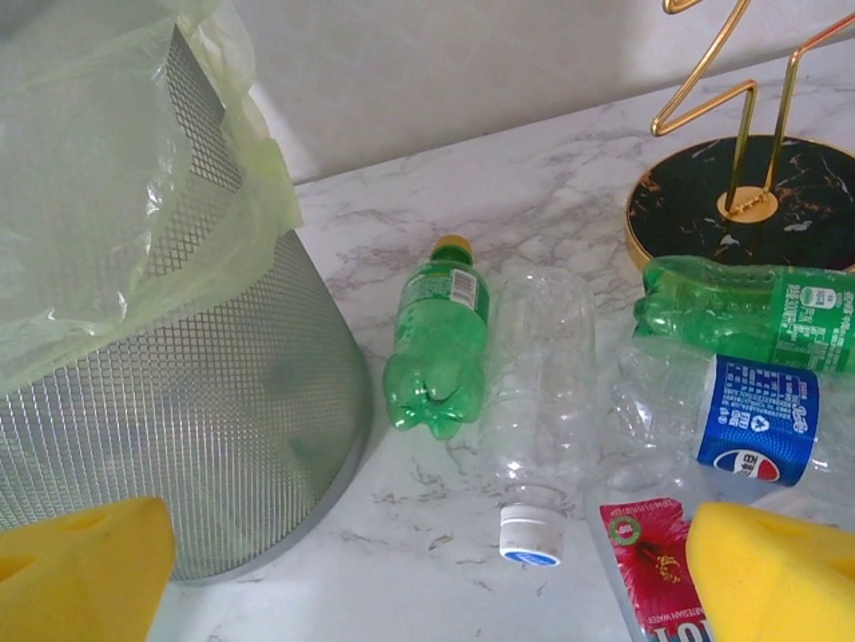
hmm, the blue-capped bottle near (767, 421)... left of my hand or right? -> Right.
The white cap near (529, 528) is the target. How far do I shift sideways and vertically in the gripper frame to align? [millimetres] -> The sideways and vertical offset from the gripper's axis to the white cap near (529, 528) is 46 millimetres to the right and 117 millimetres down.
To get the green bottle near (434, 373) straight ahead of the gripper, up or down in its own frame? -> To aim directly at the green bottle near (434, 373), the end effector must shift, in its own frame, down.
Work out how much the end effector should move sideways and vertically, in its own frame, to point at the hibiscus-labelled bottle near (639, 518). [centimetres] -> Go 9.0 centimetres to the right and 9.9 centimetres down.
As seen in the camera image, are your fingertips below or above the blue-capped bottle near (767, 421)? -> The fingertips appear below the blue-capped bottle near (767, 421) in the camera image.
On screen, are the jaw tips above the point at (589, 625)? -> Yes.
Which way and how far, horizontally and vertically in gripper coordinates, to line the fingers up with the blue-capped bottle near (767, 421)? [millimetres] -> The sideways and vertical offset from the gripper's axis to the blue-capped bottle near (767, 421) is 150 millimetres to the right and 64 millimetres down.
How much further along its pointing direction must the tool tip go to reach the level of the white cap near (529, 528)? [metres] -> Close to 0.115 metres.
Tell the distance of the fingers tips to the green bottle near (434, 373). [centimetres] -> 20.6 centimetres in a straight line.
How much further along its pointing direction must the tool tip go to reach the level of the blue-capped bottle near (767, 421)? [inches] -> About 4.9 inches along the axis.
